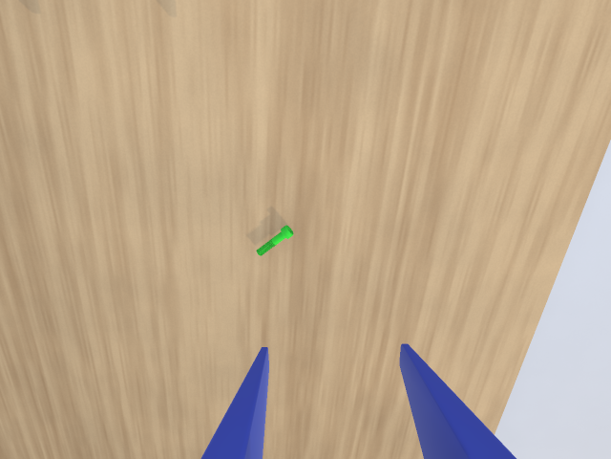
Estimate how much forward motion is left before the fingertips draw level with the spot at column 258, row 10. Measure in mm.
61

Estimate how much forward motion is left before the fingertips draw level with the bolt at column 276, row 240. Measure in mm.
59

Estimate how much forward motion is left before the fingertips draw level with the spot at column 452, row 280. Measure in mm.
63

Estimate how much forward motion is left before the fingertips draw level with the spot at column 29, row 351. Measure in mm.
70

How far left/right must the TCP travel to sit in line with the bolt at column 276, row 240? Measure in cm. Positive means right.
-2.4

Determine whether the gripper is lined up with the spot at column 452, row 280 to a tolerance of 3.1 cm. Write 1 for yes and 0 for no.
0

